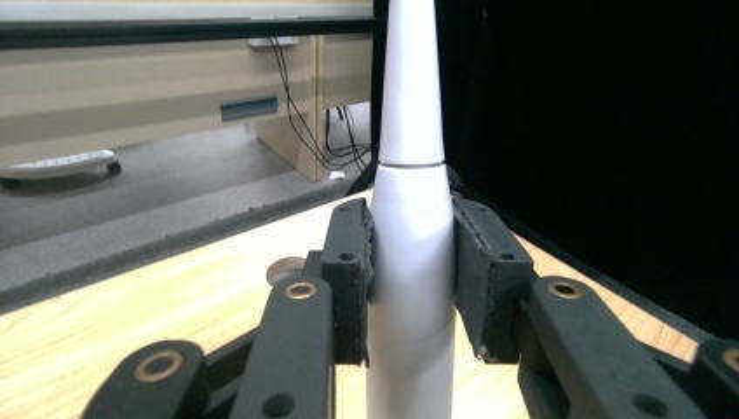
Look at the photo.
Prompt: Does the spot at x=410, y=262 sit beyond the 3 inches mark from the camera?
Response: yes

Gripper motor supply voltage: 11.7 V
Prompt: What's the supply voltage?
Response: 11.7 V

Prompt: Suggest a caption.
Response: A robot gripper at work above a light wooden table in an office-like room.

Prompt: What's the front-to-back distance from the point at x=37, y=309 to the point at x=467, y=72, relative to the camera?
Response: About 24.4 inches further away.

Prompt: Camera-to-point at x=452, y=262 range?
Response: I'd say 4.3 inches.

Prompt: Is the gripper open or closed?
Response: Partly open, around a white object

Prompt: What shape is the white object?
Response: It is a tall, rounded column that tapers towards the top.

